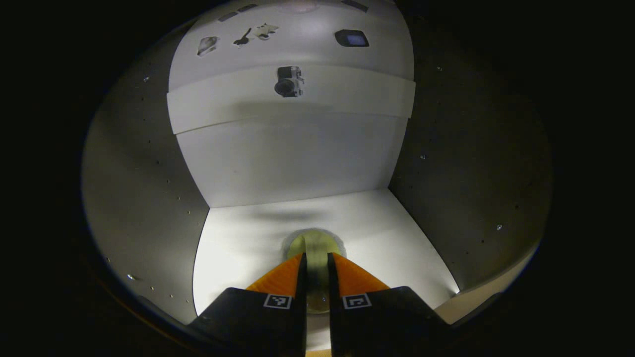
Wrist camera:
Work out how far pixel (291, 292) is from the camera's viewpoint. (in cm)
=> 7.1 cm
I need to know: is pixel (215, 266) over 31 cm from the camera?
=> nope
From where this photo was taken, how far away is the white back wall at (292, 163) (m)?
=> 0.229 m
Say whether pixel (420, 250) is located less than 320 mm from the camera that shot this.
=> yep
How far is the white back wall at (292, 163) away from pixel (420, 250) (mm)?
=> 261 mm
